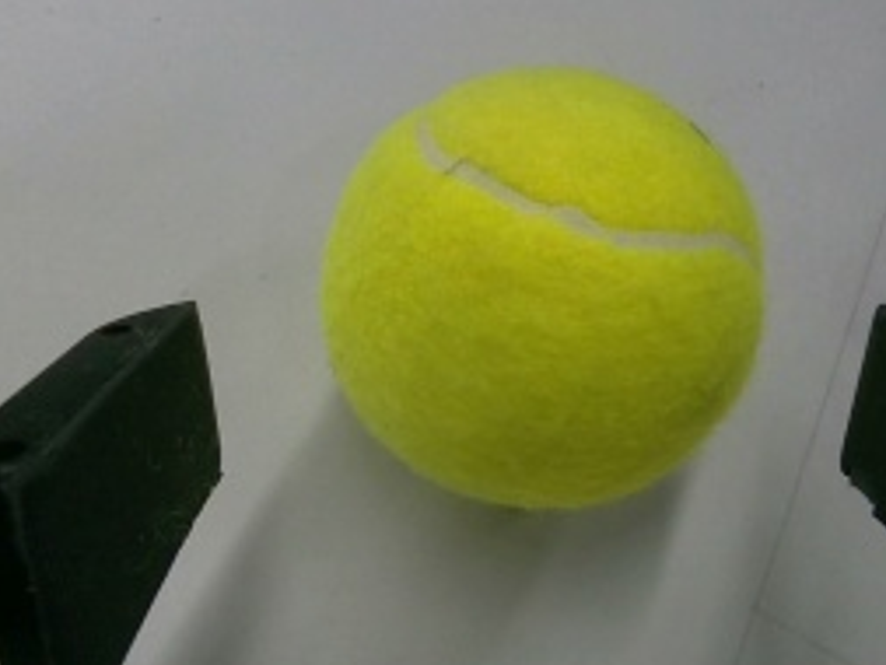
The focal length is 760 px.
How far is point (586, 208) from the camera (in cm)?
8.7
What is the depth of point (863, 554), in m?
0.151
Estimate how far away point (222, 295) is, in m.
0.148
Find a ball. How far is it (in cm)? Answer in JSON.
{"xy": [541, 285], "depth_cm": 8.7}
